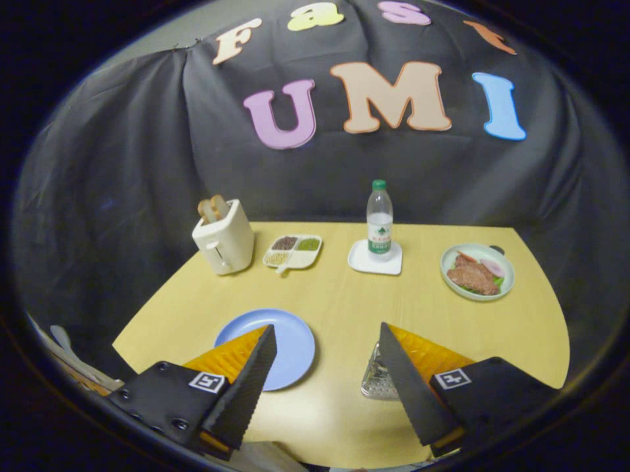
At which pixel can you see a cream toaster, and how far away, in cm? (224, 244), 53.5 centimetres
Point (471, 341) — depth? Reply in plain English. Looks like 27.4 centimetres.
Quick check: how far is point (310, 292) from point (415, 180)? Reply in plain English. Close to 49.2 centimetres.
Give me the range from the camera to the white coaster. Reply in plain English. 53.8 centimetres or so.
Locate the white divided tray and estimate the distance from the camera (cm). (293, 252), 61.4 centimetres
